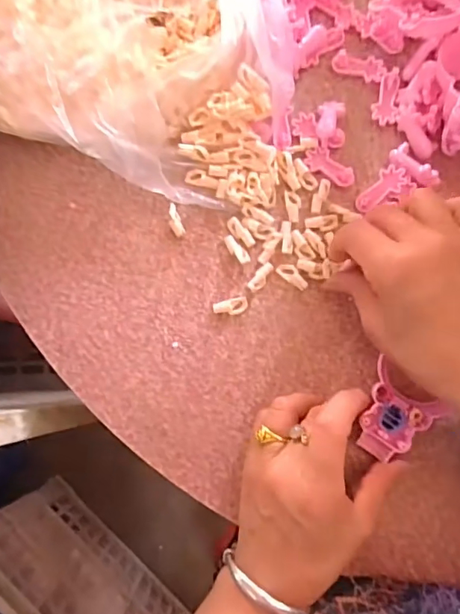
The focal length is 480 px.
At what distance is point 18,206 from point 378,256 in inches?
10.38

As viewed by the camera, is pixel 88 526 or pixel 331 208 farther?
pixel 88 526

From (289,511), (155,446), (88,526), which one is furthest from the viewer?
(88,526)

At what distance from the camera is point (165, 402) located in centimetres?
34.1

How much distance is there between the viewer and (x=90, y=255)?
35.7 centimetres

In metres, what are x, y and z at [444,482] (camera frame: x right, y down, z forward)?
(0.149, 0.121, 0.333)

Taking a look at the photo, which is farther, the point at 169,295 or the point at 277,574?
the point at 169,295

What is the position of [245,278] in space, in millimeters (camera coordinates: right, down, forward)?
(11, -21, 352)

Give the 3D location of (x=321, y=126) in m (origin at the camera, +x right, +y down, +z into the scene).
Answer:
(0.067, -0.132, 0.353)

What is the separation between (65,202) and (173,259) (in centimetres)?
9.3

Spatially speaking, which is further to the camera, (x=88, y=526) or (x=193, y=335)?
(x=88, y=526)

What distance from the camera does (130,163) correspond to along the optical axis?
32.4 cm

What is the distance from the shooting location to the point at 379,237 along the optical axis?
0.895ft

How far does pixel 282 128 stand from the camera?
361 millimetres

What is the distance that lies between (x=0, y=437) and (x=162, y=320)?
0.444 ft

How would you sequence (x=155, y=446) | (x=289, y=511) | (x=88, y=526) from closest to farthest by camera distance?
1. (x=289, y=511)
2. (x=155, y=446)
3. (x=88, y=526)

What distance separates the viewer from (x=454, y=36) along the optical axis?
34.8 cm

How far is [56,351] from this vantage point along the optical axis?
34.7 cm

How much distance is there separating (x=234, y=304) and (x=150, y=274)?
0.217 feet

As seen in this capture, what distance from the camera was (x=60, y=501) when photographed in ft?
3.350

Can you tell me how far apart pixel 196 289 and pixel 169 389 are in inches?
2.94

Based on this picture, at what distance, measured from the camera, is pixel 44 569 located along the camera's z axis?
2.651 ft

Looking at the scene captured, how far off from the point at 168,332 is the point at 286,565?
16.8cm
